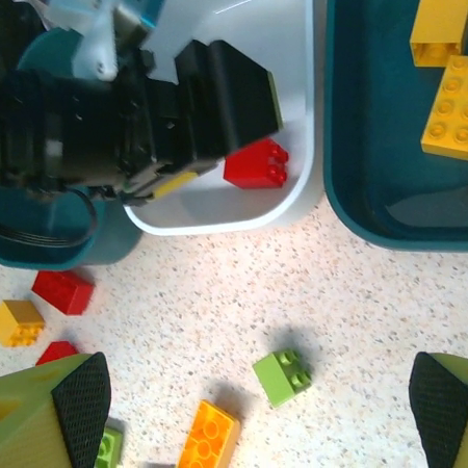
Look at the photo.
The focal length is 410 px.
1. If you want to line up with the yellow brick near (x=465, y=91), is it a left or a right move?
Right
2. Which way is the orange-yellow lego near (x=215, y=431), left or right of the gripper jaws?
Left
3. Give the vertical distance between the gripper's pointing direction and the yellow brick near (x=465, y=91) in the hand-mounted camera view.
3.3 cm up
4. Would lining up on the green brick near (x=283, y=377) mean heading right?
Yes
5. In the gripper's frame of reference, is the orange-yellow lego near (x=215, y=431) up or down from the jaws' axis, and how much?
19.9 cm down
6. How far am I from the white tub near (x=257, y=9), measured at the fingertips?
Around 36.8 cm
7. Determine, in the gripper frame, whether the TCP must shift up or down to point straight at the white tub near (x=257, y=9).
Up
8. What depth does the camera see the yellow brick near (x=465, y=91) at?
Around 26.2 cm
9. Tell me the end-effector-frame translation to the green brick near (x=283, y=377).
1.8 cm right, 14.2 cm down, 13.1 cm forward
